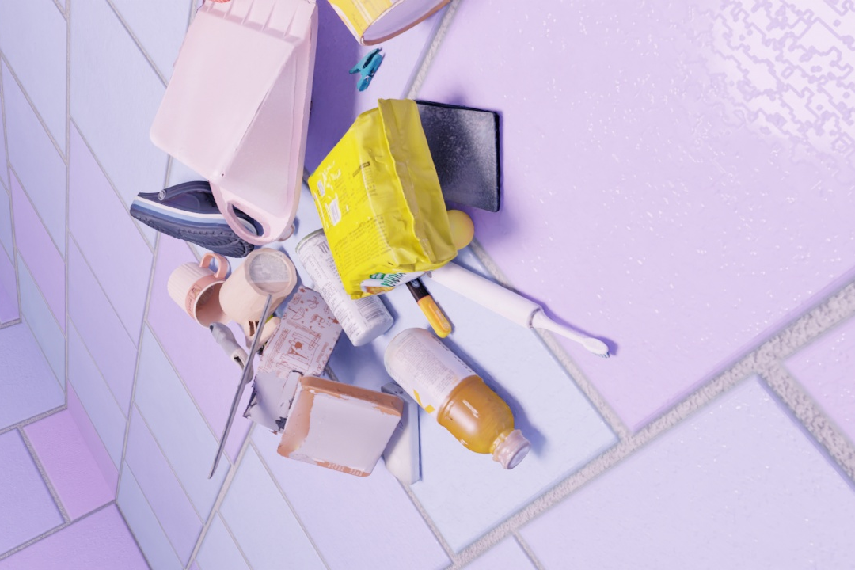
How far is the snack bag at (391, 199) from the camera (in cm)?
73.1
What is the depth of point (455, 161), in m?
0.70
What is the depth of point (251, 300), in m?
1.00
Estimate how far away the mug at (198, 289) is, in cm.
120.9
